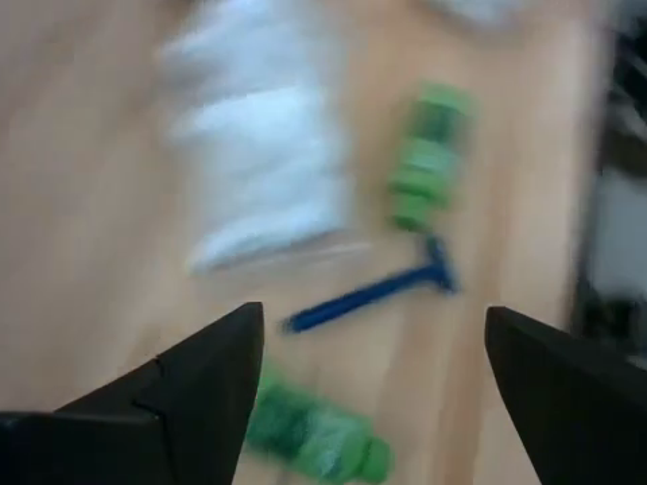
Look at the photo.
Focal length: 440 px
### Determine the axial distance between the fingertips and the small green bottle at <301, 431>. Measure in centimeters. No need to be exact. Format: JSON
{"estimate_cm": 6}

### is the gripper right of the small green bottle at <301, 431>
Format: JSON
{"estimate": true}

